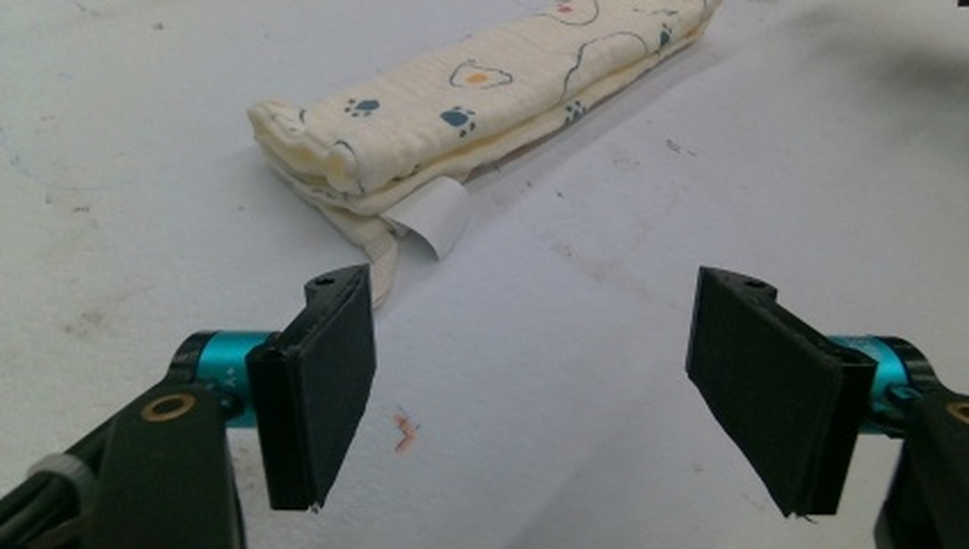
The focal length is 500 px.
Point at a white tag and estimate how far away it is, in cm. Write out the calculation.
Pixel: (433, 211)
Endpoints: (410, 195), (463, 230)
Span in pixels = √((463 - 410)² + (230 - 195)²) = 64 px
True span ≈ 2.5 cm
Distance = focal length · true span / span in pixels = 500 · 2.5 / 64 = 19.5 cm
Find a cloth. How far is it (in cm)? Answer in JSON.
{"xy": [433, 120], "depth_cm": 18.9}
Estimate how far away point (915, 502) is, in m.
0.063
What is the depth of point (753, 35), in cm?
34.3
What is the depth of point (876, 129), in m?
0.280
